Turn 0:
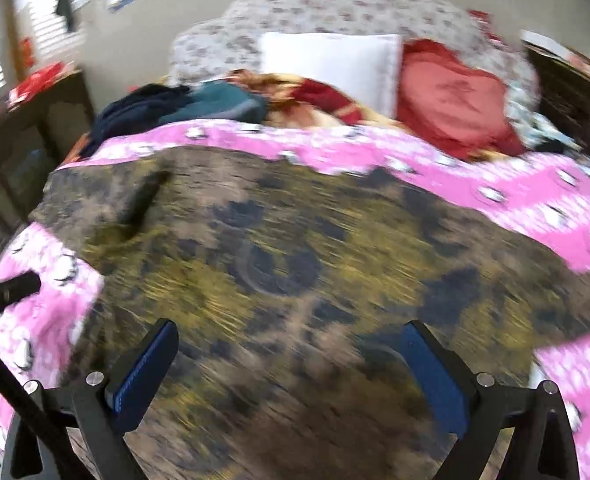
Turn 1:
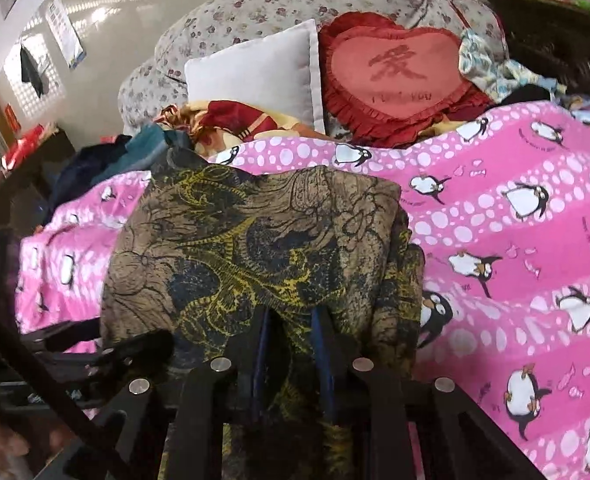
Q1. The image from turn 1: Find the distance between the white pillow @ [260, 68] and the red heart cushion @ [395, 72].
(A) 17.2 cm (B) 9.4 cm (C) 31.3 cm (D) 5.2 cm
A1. (C)

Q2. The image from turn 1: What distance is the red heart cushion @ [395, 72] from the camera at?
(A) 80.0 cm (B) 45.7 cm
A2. (B)

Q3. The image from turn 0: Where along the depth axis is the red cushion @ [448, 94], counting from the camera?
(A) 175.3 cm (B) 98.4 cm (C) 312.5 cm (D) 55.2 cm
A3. (D)

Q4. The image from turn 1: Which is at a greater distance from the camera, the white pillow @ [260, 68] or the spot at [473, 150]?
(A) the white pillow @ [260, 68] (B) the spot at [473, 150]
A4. (A)

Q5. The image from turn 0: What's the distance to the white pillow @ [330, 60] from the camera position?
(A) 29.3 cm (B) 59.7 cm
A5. (B)

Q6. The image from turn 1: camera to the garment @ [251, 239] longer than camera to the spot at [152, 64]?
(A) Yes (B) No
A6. (B)

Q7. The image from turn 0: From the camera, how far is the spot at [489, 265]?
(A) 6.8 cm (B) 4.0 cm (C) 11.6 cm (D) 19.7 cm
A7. (D)

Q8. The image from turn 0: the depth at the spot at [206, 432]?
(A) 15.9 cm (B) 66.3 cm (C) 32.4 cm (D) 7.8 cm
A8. (A)

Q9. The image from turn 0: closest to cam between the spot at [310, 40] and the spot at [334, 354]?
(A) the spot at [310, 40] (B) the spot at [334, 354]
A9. (B)

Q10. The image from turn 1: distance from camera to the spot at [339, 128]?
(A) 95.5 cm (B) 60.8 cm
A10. (B)

